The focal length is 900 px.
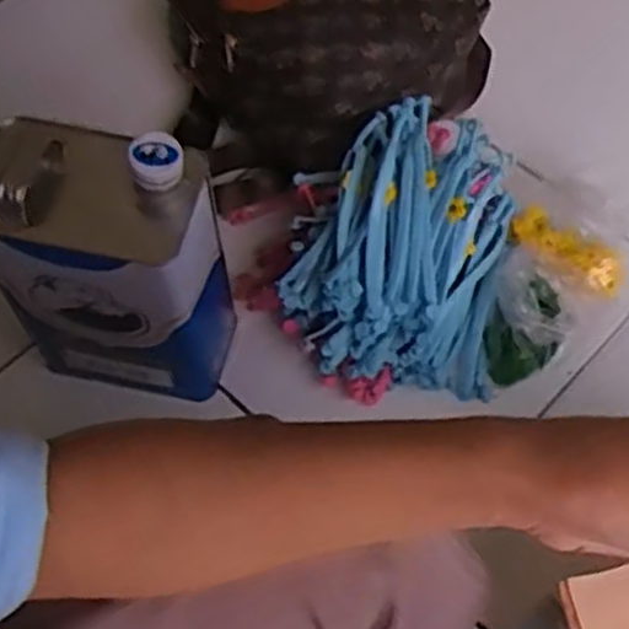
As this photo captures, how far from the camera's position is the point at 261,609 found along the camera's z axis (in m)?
0.354

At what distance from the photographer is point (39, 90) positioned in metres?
1.078

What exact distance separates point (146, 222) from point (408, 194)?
0.807ft

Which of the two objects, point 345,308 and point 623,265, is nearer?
point 345,308

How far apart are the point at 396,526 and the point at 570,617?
237 mm

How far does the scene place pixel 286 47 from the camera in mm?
844

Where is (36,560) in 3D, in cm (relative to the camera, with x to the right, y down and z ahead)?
(-10.4, 9.2, 33.9)

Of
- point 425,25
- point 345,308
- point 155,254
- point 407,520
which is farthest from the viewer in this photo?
point 425,25

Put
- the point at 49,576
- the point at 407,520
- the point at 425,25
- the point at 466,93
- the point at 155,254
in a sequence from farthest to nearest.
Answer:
the point at 466,93, the point at 425,25, the point at 155,254, the point at 49,576, the point at 407,520

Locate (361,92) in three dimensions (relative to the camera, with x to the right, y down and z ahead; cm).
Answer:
(4.4, -20.7, 84.6)

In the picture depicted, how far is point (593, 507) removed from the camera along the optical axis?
10.44 inches

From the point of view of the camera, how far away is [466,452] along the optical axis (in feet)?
0.937

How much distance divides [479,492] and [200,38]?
0.718m

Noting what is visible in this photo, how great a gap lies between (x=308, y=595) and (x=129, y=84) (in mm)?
908

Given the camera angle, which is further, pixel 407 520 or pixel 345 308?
pixel 345 308

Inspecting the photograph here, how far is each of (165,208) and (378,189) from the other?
220 mm

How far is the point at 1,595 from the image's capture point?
0.331 meters

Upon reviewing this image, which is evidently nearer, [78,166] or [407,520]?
[407,520]

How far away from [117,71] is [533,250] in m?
0.585

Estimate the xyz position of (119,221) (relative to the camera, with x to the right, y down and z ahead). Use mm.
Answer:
(-142, -68, 660)

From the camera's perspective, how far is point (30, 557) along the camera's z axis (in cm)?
33.5

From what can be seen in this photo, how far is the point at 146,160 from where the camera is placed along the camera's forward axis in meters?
0.624

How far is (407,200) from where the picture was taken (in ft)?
2.590
